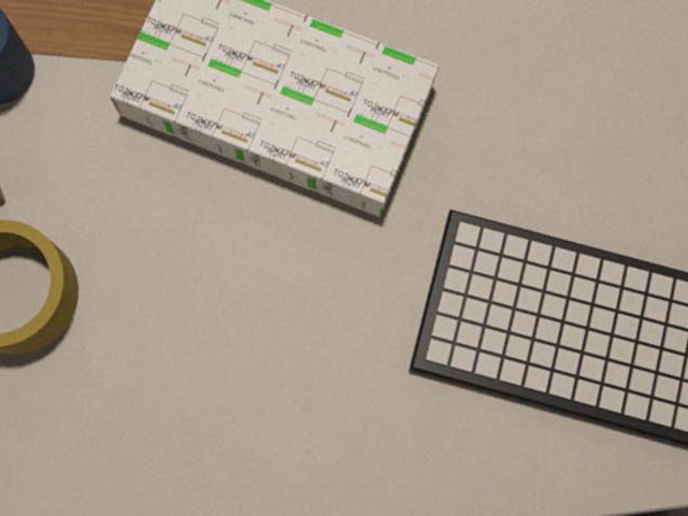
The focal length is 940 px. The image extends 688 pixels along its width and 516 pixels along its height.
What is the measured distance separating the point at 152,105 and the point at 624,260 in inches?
15.11

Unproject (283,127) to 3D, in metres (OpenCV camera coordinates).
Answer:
(-0.047, -0.100, 0.718)

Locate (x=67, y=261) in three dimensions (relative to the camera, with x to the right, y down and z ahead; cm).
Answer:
(-21.2, 0.3, 71.0)

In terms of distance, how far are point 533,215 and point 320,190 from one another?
6.74 inches

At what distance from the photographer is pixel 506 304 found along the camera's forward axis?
722 millimetres

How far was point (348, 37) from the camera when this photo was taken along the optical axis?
29.00 inches

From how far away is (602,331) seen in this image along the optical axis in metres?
0.724

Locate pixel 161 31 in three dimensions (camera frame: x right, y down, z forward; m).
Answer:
(-0.143, -0.178, 0.731)

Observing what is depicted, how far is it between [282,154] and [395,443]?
0.773 ft

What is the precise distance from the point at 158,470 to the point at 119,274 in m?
0.154

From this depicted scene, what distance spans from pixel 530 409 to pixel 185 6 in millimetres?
412

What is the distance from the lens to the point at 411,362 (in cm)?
71.7

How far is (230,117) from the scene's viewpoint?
2.356 feet

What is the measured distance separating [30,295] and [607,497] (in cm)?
46.7

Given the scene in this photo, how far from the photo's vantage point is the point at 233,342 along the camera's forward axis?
28.50 inches

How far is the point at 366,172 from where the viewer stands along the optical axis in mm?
713

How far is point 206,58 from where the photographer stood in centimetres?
72.8

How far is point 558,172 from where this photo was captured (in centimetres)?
76.5
